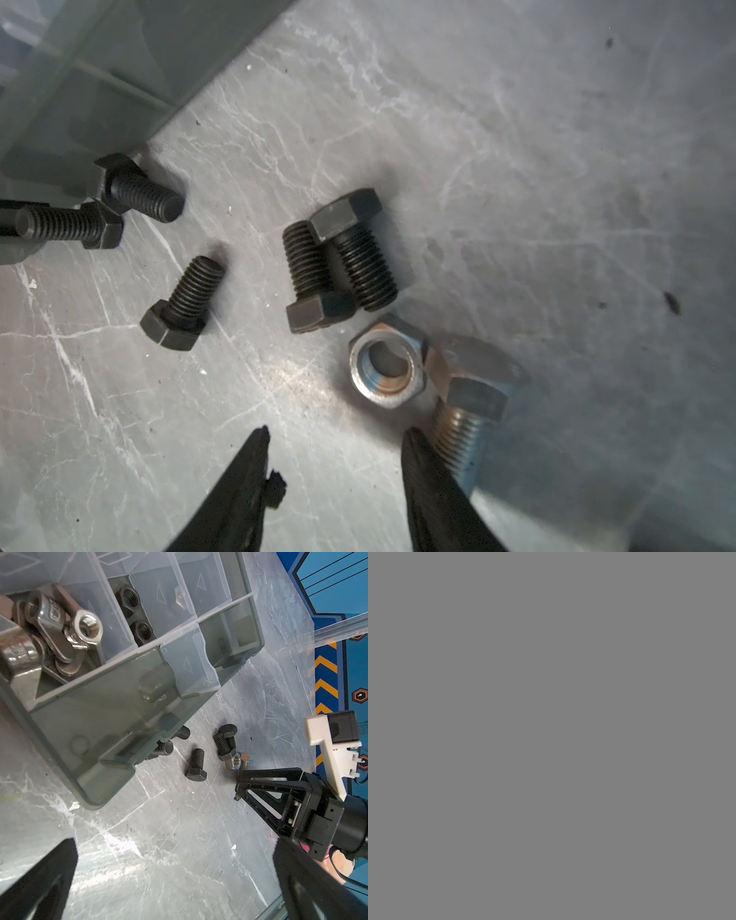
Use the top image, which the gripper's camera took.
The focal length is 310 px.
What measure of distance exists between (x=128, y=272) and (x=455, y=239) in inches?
6.04

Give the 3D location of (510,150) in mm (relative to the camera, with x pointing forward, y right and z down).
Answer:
(95, 41, -34)

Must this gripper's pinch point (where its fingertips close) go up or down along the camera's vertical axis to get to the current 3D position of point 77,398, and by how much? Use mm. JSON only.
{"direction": "down", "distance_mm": 18}

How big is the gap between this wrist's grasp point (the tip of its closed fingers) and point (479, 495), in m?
0.05

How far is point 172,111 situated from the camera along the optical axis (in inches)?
4.86

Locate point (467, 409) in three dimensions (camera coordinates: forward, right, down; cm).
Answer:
(8.2, 2.4, 3.1)

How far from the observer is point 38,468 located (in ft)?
0.59

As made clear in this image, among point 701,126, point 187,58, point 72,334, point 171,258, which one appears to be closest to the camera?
point 701,126

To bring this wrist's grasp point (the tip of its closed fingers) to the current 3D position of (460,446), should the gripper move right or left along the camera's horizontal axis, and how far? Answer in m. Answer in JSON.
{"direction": "right", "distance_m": 0.037}

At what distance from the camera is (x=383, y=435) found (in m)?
0.11

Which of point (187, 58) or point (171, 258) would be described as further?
point (171, 258)

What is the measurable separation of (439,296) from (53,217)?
0.16 metres

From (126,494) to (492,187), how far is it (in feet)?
0.73

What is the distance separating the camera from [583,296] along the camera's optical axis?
0.09 meters

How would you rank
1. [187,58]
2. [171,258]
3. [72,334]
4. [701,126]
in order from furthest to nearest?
[72,334] → [171,258] → [187,58] → [701,126]

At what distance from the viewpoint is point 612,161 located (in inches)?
3.50

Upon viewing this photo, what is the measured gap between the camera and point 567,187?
0.301 ft

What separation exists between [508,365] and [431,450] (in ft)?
0.10

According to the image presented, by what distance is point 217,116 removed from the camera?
0.396ft

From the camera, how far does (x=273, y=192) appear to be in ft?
0.38

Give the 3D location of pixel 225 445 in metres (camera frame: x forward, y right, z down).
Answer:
(0.135, -0.065, 0.071)

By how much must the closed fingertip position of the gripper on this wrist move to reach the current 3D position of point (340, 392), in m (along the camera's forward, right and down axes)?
(0.022, 0.000, -0.007)

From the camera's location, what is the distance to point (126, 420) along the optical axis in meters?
0.15

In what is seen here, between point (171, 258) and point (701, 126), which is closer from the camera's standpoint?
point (701, 126)

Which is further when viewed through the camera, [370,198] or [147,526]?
[147,526]

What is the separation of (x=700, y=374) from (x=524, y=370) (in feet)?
0.13

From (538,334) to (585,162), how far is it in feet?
0.15
